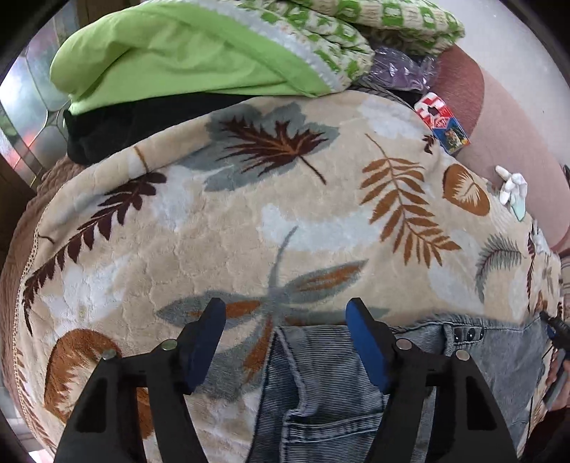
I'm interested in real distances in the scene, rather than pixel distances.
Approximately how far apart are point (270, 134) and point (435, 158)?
26.0 cm

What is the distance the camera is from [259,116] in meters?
0.212

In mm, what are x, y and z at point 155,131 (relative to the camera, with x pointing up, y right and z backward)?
(111, -126, -165)

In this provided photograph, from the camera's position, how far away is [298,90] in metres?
0.208

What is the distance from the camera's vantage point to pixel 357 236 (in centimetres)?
18.6

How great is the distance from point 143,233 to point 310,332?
156mm

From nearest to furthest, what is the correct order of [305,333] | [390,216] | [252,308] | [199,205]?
1. [305,333]
2. [252,308]
3. [199,205]
4. [390,216]

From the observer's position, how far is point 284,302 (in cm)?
15.9

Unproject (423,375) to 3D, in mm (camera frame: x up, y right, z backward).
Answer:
(-44, 47, -53)

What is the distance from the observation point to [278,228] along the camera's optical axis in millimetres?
181

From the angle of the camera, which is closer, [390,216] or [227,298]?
[227,298]

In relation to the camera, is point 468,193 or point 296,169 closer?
point 296,169

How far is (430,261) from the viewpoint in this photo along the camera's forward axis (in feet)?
0.630

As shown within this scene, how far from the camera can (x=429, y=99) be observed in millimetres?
264

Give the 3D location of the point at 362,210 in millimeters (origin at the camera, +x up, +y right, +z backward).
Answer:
(33, 74, -197)

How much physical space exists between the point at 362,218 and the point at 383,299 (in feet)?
0.249

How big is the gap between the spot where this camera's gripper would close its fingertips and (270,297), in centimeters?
3.1

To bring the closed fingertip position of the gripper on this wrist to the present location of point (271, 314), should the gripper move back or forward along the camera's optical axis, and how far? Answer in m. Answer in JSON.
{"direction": "forward", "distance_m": 0.024}

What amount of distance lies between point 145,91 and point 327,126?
0.218 m

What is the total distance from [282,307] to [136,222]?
0.146 metres

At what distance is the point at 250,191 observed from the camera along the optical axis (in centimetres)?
19.1

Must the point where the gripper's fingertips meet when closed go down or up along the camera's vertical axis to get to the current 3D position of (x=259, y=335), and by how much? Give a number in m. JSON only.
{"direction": "down", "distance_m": 0.030}

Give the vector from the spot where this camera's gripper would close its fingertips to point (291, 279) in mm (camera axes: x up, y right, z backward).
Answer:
(9, 6, -36)

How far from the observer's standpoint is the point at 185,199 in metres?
0.179

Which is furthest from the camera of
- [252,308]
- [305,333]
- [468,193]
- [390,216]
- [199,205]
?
[468,193]

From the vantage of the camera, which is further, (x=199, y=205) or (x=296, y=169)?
(x=296, y=169)

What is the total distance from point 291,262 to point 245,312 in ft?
0.172
